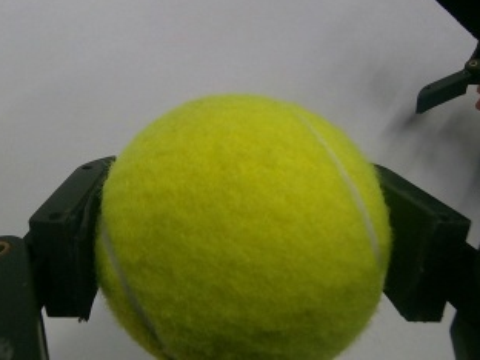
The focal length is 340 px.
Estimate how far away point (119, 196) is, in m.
0.060
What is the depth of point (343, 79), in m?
0.304
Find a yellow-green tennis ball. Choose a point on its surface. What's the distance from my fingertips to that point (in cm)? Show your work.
Where the fingertips would meet: at (223, 181), depth: about 11.2 cm
Yellow-green tennis ball: at (245, 237), depth: about 5.2 cm
Forward = object depth - fingertip depth = 5.2 - 11.2 = -6.0 cm
Right of the fingertips: about -0.2 cm
Down from the fingertips: about 0.8 cm
Straight-line distance = sqrt(forward^2 + right^2 + down^2) = sqrt((-6.0)^2 + (-0.2)^2 + 0.8^2) = 6.1 cm
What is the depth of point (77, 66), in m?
0.227
